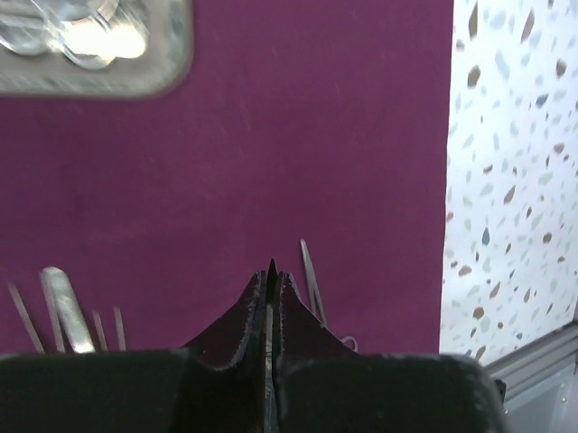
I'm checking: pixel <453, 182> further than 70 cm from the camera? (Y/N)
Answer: N
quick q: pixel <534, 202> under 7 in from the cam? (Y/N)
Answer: N
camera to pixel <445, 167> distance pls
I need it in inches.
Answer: Approximately 13.0 in.
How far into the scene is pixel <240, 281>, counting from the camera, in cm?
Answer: Estimated at 26.5 cm.
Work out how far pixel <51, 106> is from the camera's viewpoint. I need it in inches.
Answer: 7.3 in, roughly.
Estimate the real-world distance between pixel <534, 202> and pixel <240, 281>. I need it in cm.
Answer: roughly 36.1 cm
